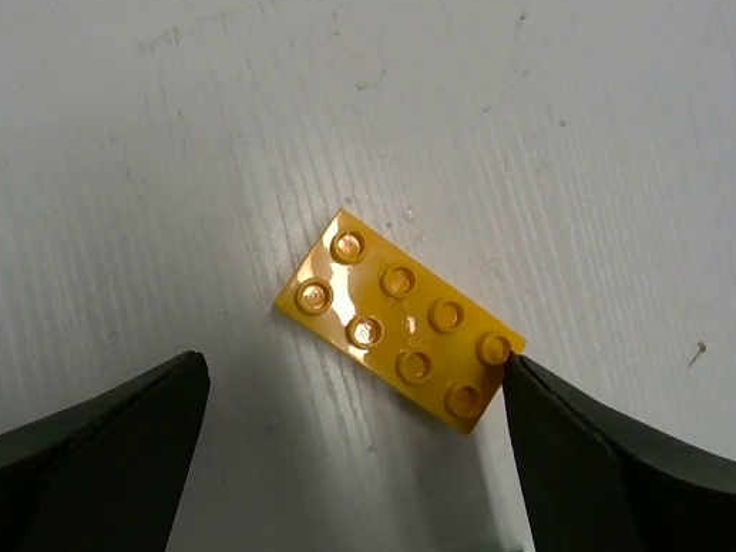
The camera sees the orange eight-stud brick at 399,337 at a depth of 14.7 centimetres.
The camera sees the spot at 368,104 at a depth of 17.1 centimetres.
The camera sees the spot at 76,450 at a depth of 8.5 centimetres.
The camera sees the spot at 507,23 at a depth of 18.2 centimetres.
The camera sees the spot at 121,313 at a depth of 15.2 centimetres.
